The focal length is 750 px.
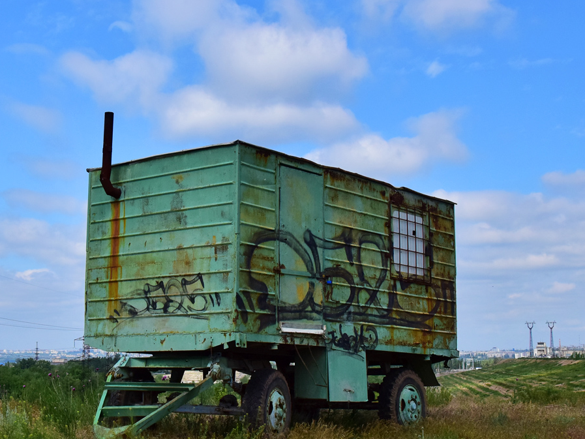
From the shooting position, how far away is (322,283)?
1051 cm

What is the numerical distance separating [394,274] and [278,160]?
121 inches

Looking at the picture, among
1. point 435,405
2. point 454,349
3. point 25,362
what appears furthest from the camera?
point 25,362

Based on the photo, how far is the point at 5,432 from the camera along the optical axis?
7215mm

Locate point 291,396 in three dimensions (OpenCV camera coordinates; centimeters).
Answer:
(-2, 246, 1050)

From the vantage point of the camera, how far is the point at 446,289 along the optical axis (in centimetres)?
1331

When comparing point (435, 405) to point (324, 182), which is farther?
point (435, 405)

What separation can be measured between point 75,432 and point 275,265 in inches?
128

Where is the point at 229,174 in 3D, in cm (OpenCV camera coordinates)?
(-79, -57, 954)

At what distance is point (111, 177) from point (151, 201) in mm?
901

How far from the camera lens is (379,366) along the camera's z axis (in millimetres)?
12843

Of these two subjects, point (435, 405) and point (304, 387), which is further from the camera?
point (435, 405)

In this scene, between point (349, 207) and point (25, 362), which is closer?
point (349, 207)

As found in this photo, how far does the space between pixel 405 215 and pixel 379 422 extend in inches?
133

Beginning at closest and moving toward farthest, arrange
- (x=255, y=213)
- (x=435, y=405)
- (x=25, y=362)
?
(x=255, y=213) < (x=435, y=405) < (x=25, y=362)

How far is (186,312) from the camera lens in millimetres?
9559

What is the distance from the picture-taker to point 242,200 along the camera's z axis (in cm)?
945

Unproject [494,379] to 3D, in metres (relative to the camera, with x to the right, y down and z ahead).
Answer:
(11.98, 9.53, 45.52)

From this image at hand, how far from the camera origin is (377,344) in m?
11.4

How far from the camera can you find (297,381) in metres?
10.5

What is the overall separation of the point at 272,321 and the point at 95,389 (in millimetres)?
4576

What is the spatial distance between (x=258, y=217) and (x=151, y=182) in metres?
1.69

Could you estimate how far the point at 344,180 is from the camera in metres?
11.2
